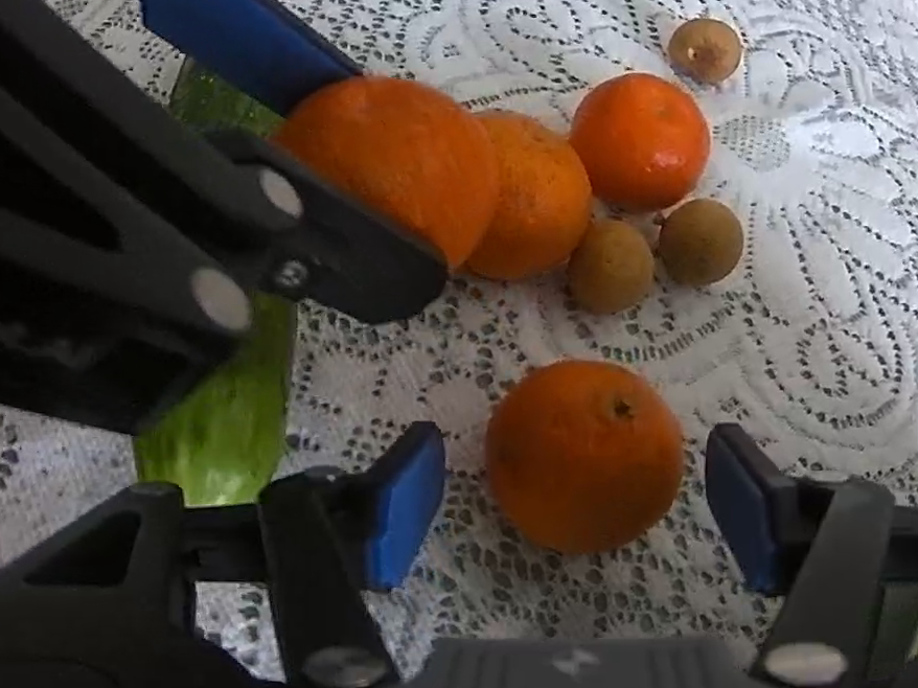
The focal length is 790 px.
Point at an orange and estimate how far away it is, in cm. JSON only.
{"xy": [586, 458], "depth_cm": 16.1}
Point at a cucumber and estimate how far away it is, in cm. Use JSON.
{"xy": [220, 444], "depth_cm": 13.8}
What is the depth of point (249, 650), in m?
0.140
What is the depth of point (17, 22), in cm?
6.1
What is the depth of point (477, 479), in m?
0.182
